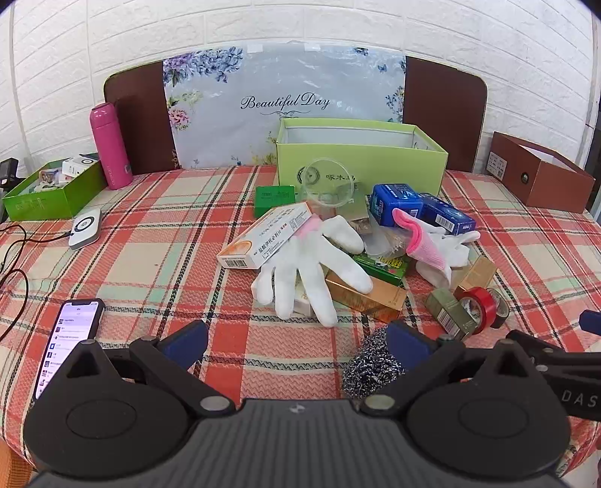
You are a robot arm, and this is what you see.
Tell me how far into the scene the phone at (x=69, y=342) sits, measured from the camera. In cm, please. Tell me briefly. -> The phone at (x=69, y=342) has a depth from the camera of 21.6 cm.
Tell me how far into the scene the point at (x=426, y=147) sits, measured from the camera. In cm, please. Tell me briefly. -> The point at (x=426, y=147) has a depth from the camera of 44.8 cm.
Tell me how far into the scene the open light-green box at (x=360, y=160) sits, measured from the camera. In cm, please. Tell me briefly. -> The open light-green box at (x=360, y=160) has a depth from the camera of 39.9 cm.
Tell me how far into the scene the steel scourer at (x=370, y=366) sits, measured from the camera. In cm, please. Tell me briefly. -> The steel scourer at (x=370, y=366) has a depth from the camera of 20.0 cm.
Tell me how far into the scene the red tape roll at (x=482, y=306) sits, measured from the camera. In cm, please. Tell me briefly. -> The red tape roll at (x=482, y=306) has a depth from the camera of 22.0 cm.
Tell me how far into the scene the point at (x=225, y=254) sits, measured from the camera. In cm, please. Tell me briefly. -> The point at (x=225, y=254) has a depth from the camera of 30.4 cm.
